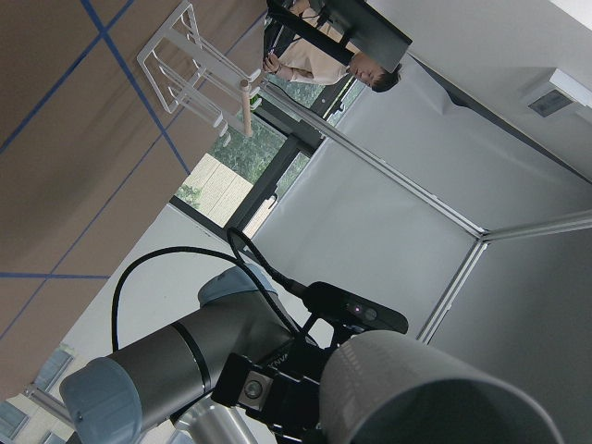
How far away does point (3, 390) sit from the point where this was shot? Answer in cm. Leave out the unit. 108.4
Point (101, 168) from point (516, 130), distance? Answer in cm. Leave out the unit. 290.4
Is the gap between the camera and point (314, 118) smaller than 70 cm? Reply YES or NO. NO.
